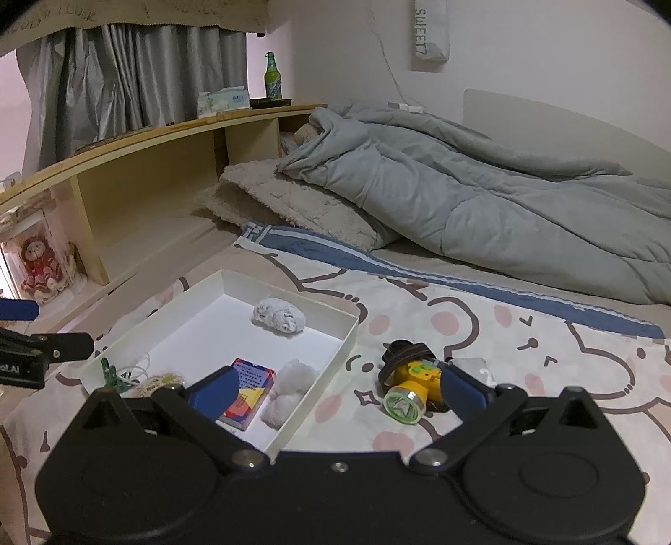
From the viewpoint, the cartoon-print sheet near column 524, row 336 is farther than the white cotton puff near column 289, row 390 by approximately 0.084m.
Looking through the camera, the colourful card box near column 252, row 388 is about 0.357m away.
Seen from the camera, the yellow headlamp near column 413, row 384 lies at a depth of 0.346m.
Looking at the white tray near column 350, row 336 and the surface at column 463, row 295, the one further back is the surface at column 463, row 295.
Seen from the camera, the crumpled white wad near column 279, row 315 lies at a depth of 0.452m.
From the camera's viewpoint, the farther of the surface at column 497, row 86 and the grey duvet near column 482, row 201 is the surface at column 497, row 86.
